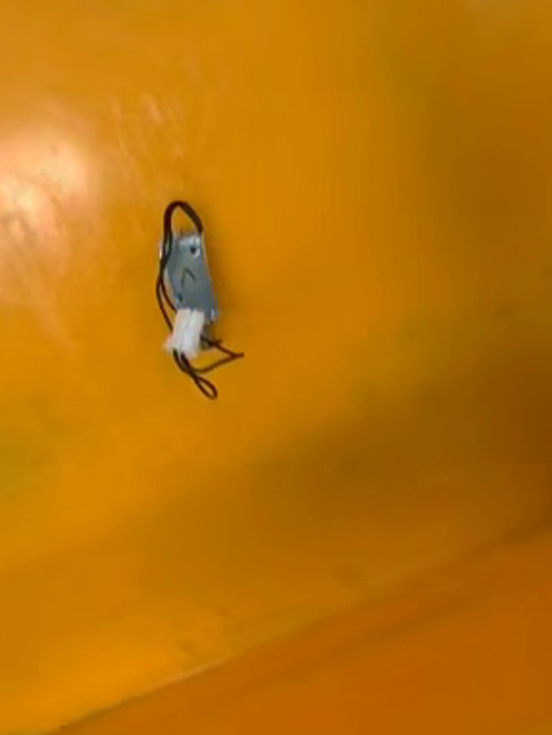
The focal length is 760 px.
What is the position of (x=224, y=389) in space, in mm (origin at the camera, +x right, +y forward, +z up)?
(-14, 201, -6)

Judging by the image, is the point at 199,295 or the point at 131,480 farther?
the point at 131,480

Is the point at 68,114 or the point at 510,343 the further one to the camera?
the point at 510,343

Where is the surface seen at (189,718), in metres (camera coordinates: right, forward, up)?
(-0.024, 0.205, -0.100)

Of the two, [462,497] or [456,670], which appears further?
[462,497]

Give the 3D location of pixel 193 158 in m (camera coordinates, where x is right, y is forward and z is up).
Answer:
(-0.020, 0.188, 0.050)

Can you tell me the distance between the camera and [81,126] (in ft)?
0.601

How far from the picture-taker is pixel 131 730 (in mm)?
209

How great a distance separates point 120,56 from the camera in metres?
0.181

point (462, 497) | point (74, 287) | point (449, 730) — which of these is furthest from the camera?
point (462, 497)

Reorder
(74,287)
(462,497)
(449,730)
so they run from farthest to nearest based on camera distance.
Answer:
1. (462,497)
2. (74,287)
3. (449,730)

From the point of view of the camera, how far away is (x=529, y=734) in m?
0.160

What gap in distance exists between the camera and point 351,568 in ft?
0.712

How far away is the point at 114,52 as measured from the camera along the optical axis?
0.594 ft

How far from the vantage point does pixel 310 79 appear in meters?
0.188

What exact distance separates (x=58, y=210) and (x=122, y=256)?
0.75 inches

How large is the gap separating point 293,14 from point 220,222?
4.9 centimetres

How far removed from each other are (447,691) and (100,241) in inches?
5.46

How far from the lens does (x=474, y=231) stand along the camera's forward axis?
0.201m

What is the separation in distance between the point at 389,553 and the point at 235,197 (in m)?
0.107

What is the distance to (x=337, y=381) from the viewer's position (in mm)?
205

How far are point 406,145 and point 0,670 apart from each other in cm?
18.4

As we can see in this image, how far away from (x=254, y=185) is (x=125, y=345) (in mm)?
51
